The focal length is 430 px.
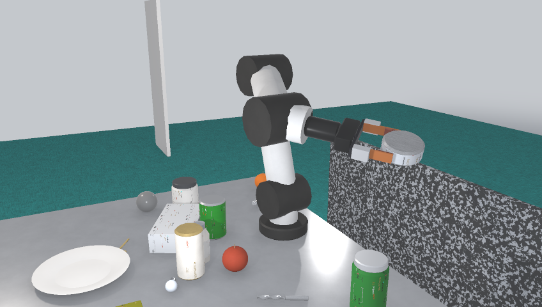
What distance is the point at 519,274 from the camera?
114.5 centimetres

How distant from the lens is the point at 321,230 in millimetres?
1275

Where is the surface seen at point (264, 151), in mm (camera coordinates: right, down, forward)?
(-19, -4, 1215)

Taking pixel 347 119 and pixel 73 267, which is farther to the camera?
pixel 73 267

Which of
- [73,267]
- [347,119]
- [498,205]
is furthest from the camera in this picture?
[498,205]

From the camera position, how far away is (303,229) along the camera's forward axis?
1231 millimetres

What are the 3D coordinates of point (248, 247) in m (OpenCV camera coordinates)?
(-0.062, 0.255, 1.181)

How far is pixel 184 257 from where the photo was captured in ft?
3.31

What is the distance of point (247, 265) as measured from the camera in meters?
1.09

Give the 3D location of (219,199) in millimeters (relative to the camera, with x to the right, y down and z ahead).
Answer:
(-144, 130, 1214)

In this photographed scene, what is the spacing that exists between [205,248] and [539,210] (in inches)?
32.93

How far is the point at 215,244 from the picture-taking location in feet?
3.93

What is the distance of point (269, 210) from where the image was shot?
1.21 m

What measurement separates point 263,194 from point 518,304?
74.4cm

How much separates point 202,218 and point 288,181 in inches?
10.18

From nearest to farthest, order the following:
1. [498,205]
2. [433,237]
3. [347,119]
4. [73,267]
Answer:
[347,119]
[73,267]
[498,205]
[433,237]

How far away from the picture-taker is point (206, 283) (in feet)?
3.33

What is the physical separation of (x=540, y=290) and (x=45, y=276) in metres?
1.22

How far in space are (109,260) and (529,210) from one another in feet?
3.51

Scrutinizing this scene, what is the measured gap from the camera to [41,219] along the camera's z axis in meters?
1.34

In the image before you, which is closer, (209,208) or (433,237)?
(209,208)

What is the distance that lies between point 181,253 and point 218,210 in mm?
213
